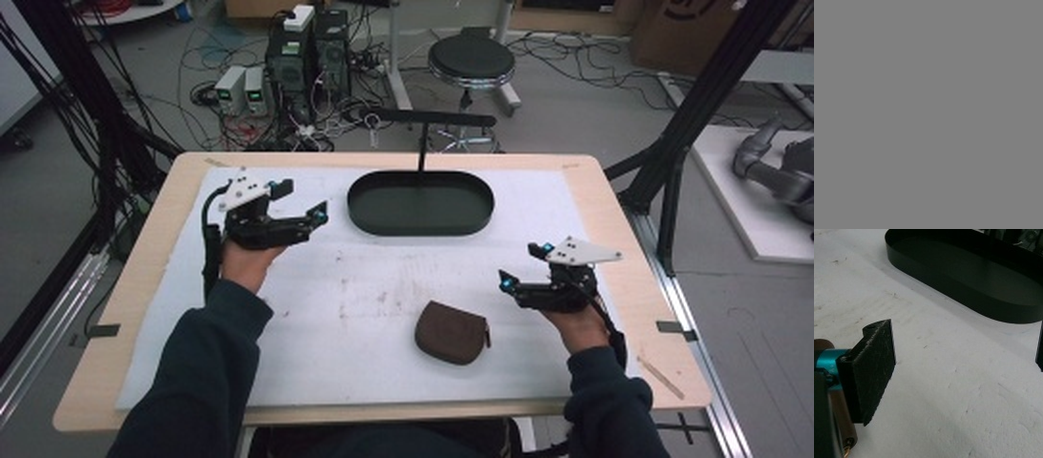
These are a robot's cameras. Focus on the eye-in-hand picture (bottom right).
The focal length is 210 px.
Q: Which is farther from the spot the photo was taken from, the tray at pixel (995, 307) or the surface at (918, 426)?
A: tray at pixel (995, 307)
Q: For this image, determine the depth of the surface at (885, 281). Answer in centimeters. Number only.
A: 30.1
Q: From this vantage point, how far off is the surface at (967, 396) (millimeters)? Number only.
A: 183
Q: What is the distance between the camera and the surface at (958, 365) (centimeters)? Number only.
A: 20.7
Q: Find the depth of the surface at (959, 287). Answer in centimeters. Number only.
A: 25.7
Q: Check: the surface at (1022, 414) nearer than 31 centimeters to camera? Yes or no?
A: Yes
